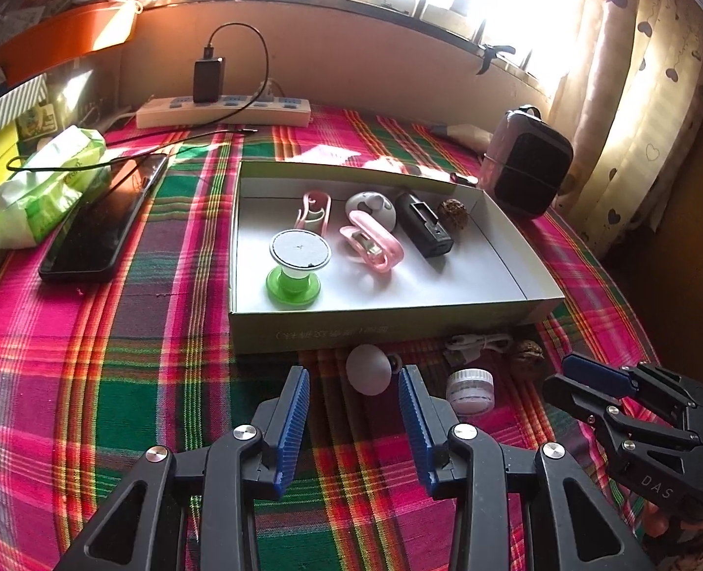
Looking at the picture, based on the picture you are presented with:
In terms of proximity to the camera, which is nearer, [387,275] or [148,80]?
[387,275]

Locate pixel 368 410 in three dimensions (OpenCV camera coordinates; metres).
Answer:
(0.009, 0.064, 0.145)

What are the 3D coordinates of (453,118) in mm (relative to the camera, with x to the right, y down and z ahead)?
(214, -356, 546)

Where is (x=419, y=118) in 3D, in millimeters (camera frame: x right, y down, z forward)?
(138, -343, 541)

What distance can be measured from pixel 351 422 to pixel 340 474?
0.091 feet

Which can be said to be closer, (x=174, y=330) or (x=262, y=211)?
(x=174, y=330)

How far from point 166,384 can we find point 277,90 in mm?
485

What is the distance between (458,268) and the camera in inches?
9.48

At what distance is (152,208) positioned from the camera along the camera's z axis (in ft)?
0.67

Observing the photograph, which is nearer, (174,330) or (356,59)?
(174,330)

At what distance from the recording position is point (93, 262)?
14.4 centimetres

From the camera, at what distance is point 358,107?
50.7cm

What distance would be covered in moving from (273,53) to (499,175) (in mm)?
424

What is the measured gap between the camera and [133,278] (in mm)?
158

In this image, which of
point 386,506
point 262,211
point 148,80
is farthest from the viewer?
point 148,80

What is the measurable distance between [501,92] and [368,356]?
66.4 cm

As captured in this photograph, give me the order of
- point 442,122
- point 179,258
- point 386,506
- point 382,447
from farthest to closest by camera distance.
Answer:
point 442,122, point 179,258, point 382,447, point 386,506

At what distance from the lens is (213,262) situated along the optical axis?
0.18 meters

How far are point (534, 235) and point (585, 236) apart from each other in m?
0.67

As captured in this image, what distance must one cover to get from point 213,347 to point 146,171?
0.635ft

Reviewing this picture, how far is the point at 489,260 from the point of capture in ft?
0.86

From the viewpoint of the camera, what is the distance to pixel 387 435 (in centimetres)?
13.8

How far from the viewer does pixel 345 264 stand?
0.21 m
